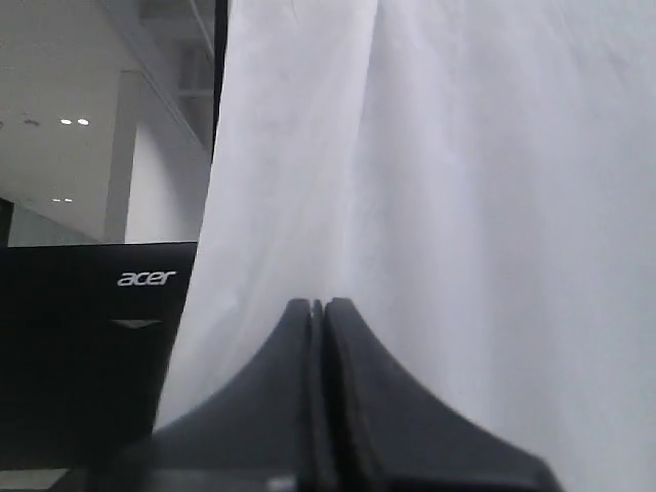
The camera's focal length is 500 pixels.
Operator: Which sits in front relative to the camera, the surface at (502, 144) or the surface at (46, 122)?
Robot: the surface at (502, 144)
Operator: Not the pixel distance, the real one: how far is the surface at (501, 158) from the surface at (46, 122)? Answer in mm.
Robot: 3283 millimeters
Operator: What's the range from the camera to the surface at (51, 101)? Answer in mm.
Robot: 3213 millimeters
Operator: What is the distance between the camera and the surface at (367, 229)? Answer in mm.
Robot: 739 millimeters
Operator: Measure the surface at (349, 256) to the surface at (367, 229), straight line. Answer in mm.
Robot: 54 millimeters
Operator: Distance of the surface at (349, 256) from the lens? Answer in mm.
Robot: 715 millimeters
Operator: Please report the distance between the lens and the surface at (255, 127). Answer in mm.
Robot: 785 millimeters
